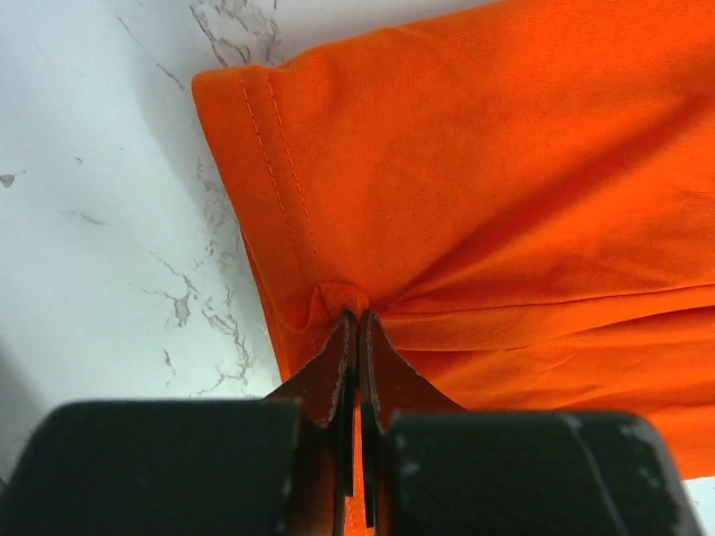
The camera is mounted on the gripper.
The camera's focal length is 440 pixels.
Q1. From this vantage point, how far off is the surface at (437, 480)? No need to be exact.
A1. 0.03 meters.

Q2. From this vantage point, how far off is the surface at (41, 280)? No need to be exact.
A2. 0.14 meters.

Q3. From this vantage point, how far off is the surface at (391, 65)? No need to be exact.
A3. 0.12 meters.

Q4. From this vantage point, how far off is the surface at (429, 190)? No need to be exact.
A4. 0.14 meters.

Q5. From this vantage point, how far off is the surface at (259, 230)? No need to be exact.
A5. 0.13 meters.

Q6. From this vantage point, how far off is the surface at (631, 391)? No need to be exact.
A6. 0.19 meters.

